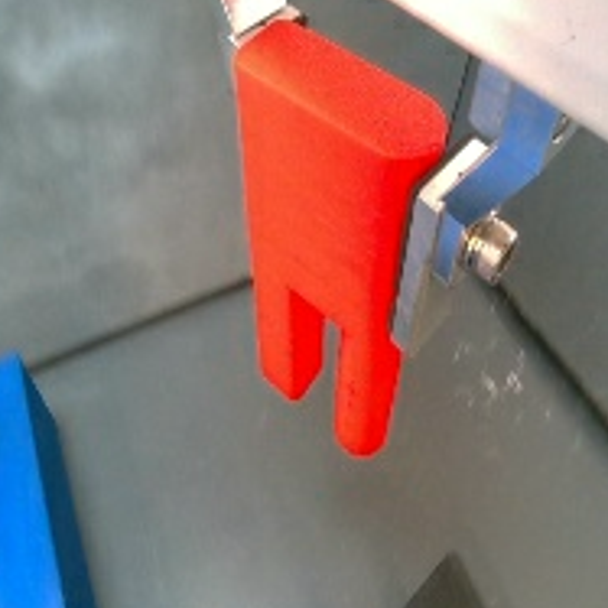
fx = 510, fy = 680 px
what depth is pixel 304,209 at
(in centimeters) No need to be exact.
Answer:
Around 13 centimetres.
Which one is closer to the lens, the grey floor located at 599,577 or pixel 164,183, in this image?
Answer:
The grey floor located at 599,577.
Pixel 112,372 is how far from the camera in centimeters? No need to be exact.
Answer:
Around 34 centimetres.
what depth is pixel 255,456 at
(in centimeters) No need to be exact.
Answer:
Around 29 centimetres.
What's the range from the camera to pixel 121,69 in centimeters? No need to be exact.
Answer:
Around 35 centimetres.
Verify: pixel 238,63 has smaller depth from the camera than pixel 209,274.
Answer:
Yes.
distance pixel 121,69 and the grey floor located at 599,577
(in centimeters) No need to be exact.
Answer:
Around 36 centimetres.
